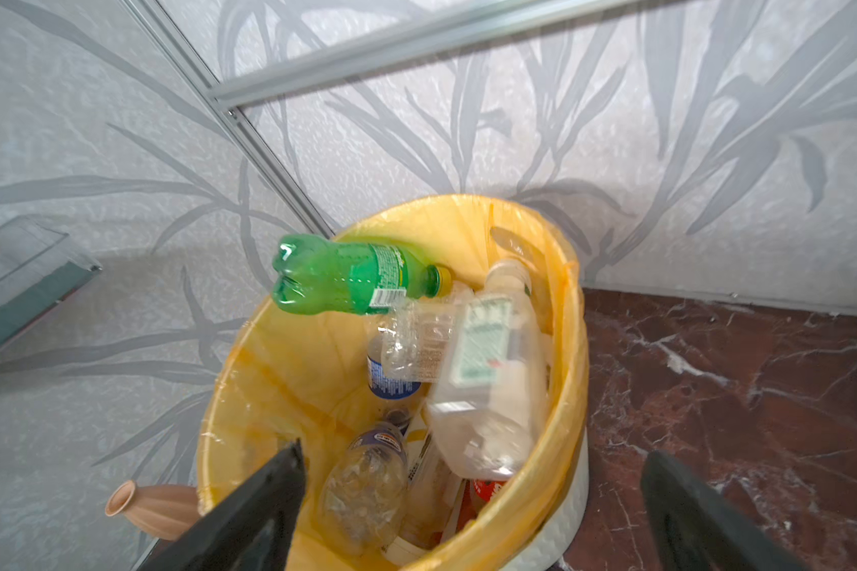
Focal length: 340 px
**Question:** Determine the axial distance between the fingertips and the pale green label at <488, 379>.
A. 6.0cm B. 9.0cm C. 13.4cm D. 4.0cm
**Answer:** B. 9.0cm

**Question:** Find the distance between the green bottle at <341, 278> and the camera.
A. 27.8cm B. 56.7cm C. 13.6cm D. 115.9cm
**Answer:** A. 27.8cm

**Question:** What lateral offset separates the green bottle at <341, 278> from the gripper's fingertips?
A. left: 9.9cm B. right: 9.9cm
**Answer:** A. left: 9.9cm

**Question:** Gripper needs to go left or right to reach the pale green label at <488, 379>?
A. left B. right
**Answer:** B. right

